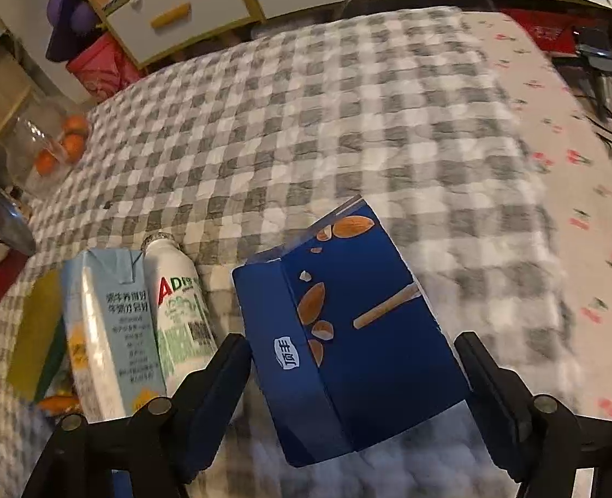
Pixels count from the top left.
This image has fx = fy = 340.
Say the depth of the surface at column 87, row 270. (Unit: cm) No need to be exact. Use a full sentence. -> The surface at column 87, row 270 is at a depth of 14 cm.
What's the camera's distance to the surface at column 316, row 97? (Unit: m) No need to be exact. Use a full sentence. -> From the lens, the surface at column 316, row 97 is about 0.24 m away.
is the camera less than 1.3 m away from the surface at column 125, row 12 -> yes
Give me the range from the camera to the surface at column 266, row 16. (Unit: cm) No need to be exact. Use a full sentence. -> The camera sees the surface at column 266, row 16 at a depth of 61 cm.
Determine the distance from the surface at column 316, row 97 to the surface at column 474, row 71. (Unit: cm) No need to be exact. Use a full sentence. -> Going straight from the surface at column 316, row 97 to the surface at column 474, row 71 covers 12 cm.
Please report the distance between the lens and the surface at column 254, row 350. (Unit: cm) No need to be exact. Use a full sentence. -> The surface at column 254, row 350 appears at a camera distance of 11 cm.
